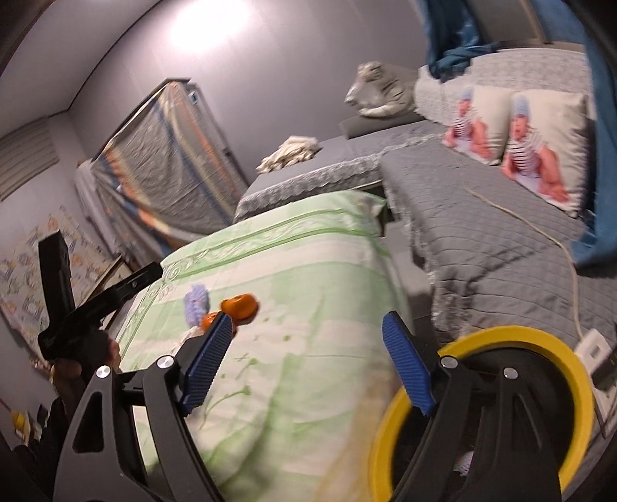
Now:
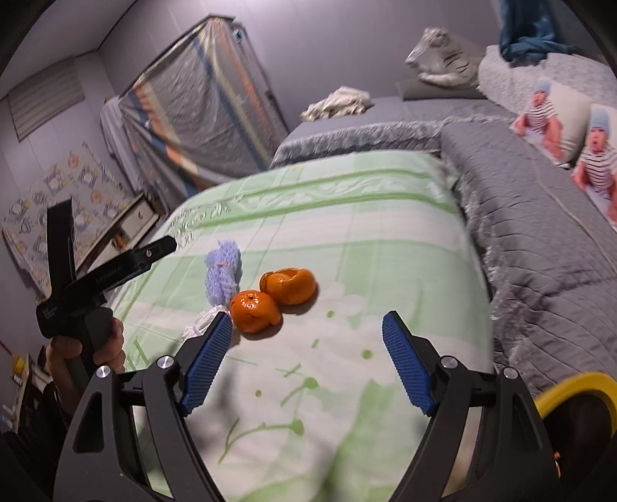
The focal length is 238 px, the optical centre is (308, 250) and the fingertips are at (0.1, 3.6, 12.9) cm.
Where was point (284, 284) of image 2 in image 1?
[234, 304]
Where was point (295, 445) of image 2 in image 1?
[245, 403]
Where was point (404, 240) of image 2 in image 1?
[314, 263]
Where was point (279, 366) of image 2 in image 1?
[235, 356]
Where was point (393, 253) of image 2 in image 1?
[306, 273]
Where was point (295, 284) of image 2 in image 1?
[242, 303]
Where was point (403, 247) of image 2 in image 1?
[314, 268]
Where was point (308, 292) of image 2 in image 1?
[251, 308]
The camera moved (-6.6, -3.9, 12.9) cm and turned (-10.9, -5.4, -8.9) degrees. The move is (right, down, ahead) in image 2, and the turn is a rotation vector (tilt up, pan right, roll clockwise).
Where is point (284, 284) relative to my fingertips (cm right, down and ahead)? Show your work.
Match in image 1: (234, 304)
Lens distortion: too large to triangulate
Depth by eye ≈ 26.2 cm
Right of the camera = (x - centre x) × depth / focal length = (284 - 308) × 26.2 / 238 = -2.6 cm
Down from the camera = (y - centre y) × depth / focal length = (284 - 250) × 26.2 / 238 = 3.7 cm
Offset = (right, down, depth) - fingertips = (-2.6, 3.7, 26.2) - (0.1, 3.6, 12.9) = (-2.7, 0.1, 13.3) cm
Is that point where the fingertips would close? no
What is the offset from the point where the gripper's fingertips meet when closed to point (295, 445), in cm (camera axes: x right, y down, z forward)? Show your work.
Match in image 1: (245, 403)
Lens distortion: too large to triangulate
Depth by eye ≈ 15.1 cm
Right of the camera ≈ -1.1 cm
Down from the camera ≈ 16.6 cm
Offset = (right, down, depth) - fingertips = (-1.1, 16.6, 15.1) - (0.1, 3.6, 12.9) = (-1.2, 13.0, 2.2) cm
Is that point where the fingertips would close? no
